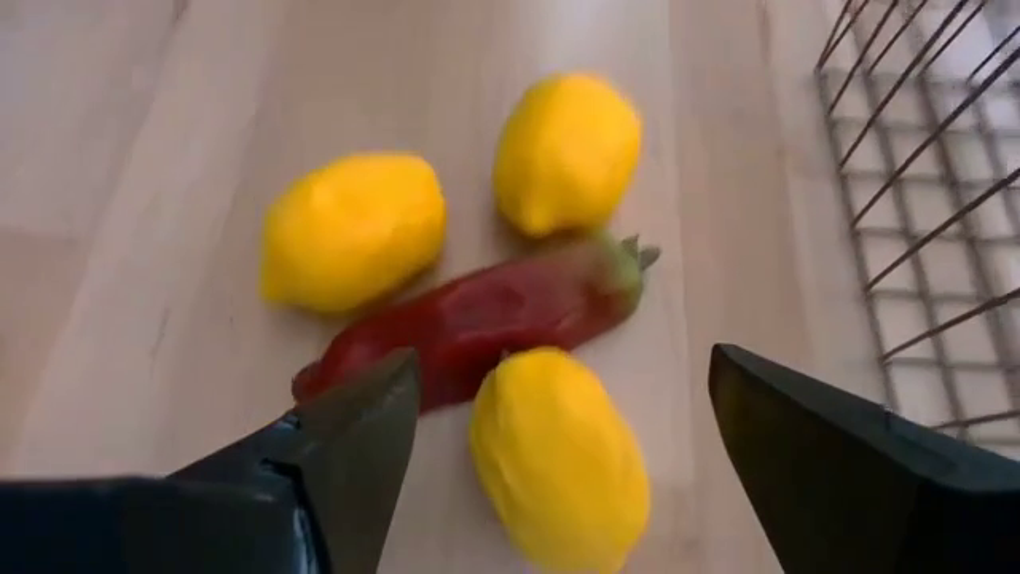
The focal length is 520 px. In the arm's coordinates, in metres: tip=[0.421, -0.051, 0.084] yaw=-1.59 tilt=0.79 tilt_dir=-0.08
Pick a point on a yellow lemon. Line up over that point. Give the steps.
Yellow lemon: pixel (553, 445)
Spot straight below the gripper: (536, 414)
Gap right in the picture: about 0.005 m
Gap up in the picture: about -0.008 m
Picture right, in the arm's axes = (cos(yaw), sin(yaw)) = (cos(-1.59), sin(-1.59)) = (-0.019, -1.000)
Picture up, in the arm's axes = (-sin(yaw), cos(yaw)) = (1.000, -0.019)
Move = gap right * picture right + gap up * picture up = 0.005 * (-0.019, -1.000) + (-0.008) * (1.000, -0.019) = (-0.008, -0.005) m
Goal = tip + move = (0.421, -0.051) + (-0.008, -0.005) = (0.413, -0.056) m
Length of the move = sqrt((-0.008)^2 + (-0.005)^2) = 0.009 m
Lined up to begin with (within 0.02 m)? 0.009 < 0.02, so yes
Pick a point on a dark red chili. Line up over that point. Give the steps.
Dark red chili: pixel (550, 297)
Spot straight below the gripper: (536, 414)
Gap right in the picture: about 0.007 m
Gap up in the picture: about 0.042 m
Picture right, in the arm's axes = (cos(yaw), sin(yaw)) = (cos(-1.59), sin(-1.59)) = (-0.019, -1.000)
Picture up, in the arm's axes = (-sin(yaw), cos(yaw)) = (1.000, -0.019)
Move = gap right * picture right + gap up * picture up = 0.007 * (-0.019, -1.000) + 0.042 * (1.000, -0.019) = (0.042, -0.008) m
Goal = tip + move = (0.421, -0.051) + (0.042, -0.008) = (0.463, -0.059) m
Length of the move = sqrt(0.042^2 + (-0.008)^2) = 0.043 m
Lined up to begin with (within 0.02 m)? 0.043 >= 0.02, so no
